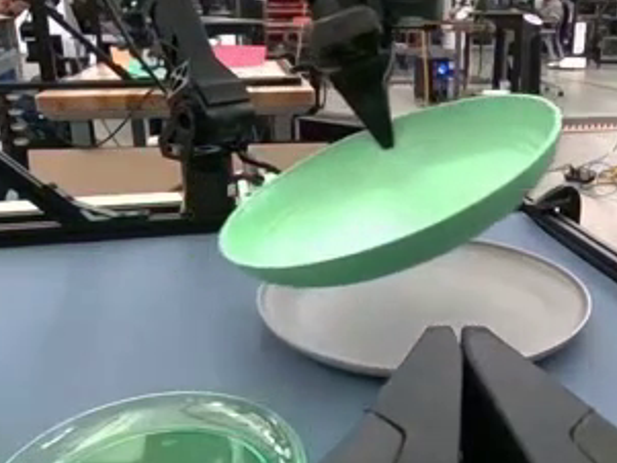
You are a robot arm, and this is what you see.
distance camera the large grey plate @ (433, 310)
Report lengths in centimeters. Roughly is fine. 52 centimeters.
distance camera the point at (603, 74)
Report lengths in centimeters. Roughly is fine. 507 centimeters.
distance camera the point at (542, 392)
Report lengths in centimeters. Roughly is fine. 8 centimeters.
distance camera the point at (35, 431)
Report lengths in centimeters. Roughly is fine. 40 centimeters.
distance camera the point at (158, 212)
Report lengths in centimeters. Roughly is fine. 80 centimeters.
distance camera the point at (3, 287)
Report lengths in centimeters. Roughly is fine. 62 centimeters.
